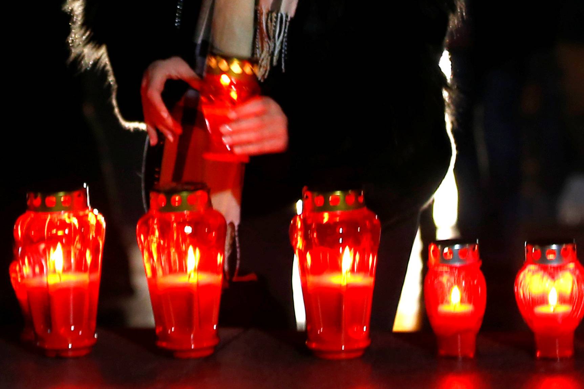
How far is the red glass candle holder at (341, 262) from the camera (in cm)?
524.8
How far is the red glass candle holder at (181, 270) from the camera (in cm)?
524.7
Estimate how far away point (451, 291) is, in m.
5.230
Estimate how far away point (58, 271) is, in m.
5.261
